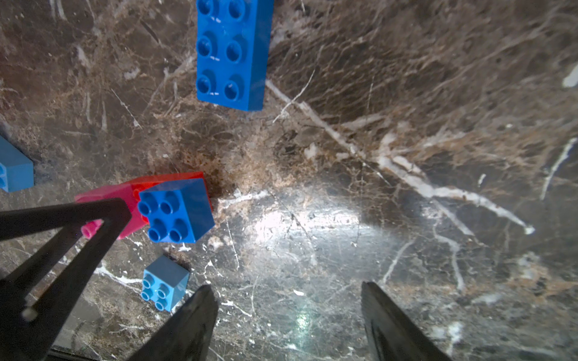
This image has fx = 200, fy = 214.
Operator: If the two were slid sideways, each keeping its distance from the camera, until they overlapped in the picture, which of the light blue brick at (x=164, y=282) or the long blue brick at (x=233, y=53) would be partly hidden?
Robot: the light blue brick
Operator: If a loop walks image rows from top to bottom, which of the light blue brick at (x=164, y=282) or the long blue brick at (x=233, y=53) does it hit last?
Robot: the light blue brick
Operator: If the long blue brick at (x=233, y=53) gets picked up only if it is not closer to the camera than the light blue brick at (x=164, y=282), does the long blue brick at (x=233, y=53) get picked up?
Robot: no
